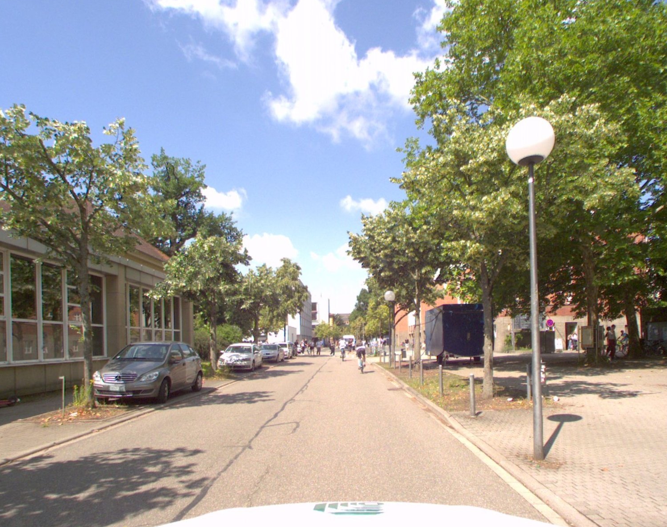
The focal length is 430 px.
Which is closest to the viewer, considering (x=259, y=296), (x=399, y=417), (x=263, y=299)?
(x=399, y=417)

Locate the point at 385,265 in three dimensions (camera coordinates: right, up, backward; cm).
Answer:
(215, -12, -1792)

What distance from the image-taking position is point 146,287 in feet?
66.3

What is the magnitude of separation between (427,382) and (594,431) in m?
7.77

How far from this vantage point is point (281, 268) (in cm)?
4291

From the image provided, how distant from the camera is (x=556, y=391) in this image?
9.82 meters

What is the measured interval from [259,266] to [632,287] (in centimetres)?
2141

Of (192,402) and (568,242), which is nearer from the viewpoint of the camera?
(192,402)

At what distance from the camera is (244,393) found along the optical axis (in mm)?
12899

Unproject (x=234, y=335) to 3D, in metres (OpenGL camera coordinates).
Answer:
(-8.17, -5.93, -35.65)

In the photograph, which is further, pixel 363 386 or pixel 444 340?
pixel 444 340

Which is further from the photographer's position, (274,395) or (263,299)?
(263,299)

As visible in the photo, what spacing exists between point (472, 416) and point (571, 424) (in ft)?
5.27

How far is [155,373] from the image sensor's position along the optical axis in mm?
10738

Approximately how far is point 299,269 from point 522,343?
2186 cm

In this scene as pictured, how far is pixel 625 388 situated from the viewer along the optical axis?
9.70m

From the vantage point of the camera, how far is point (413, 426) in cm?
715

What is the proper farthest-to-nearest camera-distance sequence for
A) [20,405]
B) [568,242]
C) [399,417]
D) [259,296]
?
[259,296], [568,242], [20,405], [399,417]

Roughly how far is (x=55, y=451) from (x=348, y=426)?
450 centimetres

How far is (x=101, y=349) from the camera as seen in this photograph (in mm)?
16406

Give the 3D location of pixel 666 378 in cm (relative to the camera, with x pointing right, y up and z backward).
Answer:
(912, -309, -1127)

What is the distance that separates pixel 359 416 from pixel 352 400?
7.82ft

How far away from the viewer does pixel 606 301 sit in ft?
94.5
